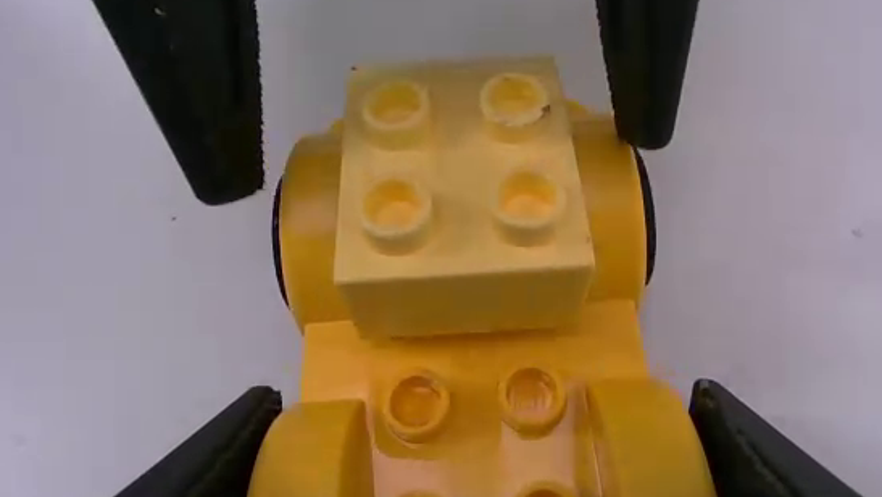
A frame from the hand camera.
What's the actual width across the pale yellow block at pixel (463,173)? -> about 1.3 in
